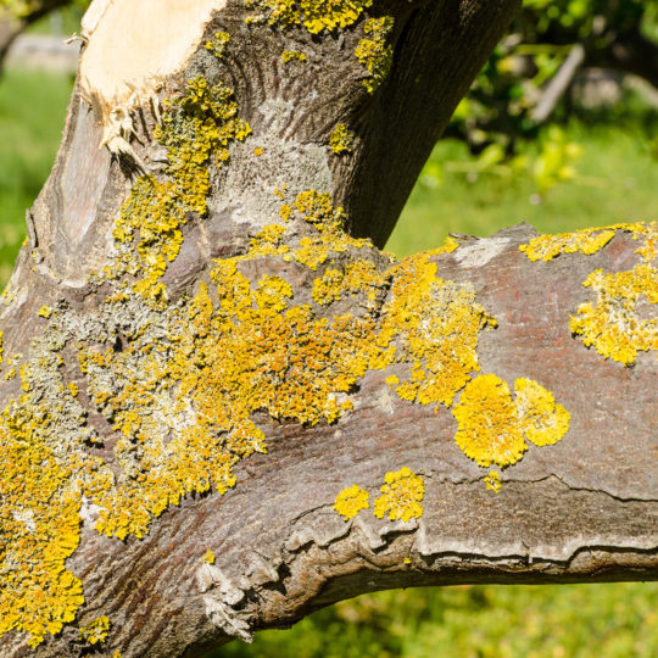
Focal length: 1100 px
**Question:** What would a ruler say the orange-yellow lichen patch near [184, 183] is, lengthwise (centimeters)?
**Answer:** 7 centimeters

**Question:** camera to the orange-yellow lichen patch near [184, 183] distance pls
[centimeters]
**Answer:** 34 centimeters

